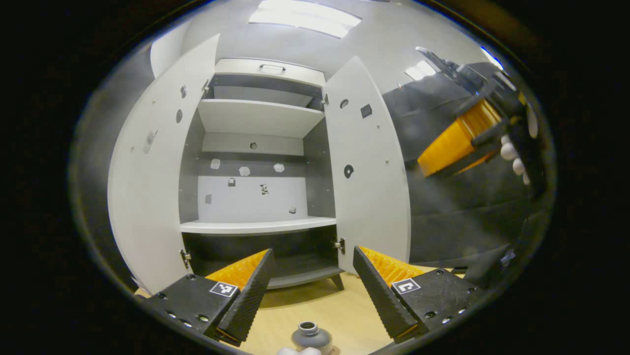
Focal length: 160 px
how far away is the spot at pixel (249, 74) from the camera in this shot
Report lengths in inches. about 16.9 in
how far is it the spot at pixel (382, 187) to the spot at pixel (249, 74)
Report lengths in inches. about 24.4 in
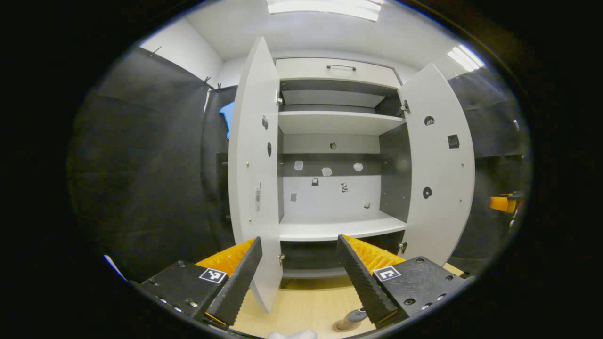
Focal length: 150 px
how far away is the white cabinet at pixel (330, 226) from the camera in this shot
Report lengths in inches. about 20.6 in
how far is it the white cabinet at pixel (330, 226) to the spot at pixel (281, 95)
Report lengths in inches. about 23.8 in
